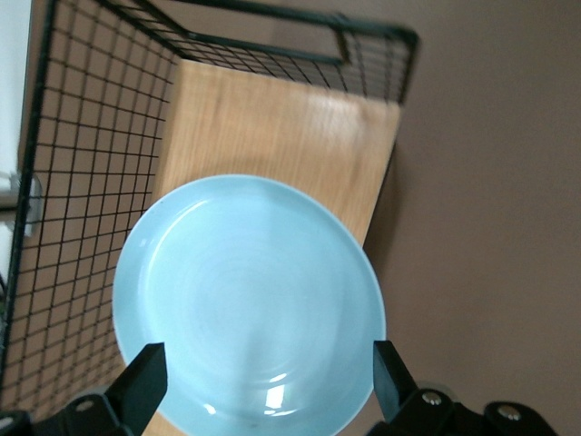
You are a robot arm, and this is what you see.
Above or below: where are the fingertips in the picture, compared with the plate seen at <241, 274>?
below

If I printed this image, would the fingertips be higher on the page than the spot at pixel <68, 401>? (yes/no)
yes

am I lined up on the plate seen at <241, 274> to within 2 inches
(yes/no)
yes

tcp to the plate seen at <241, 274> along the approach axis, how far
2.9 inches

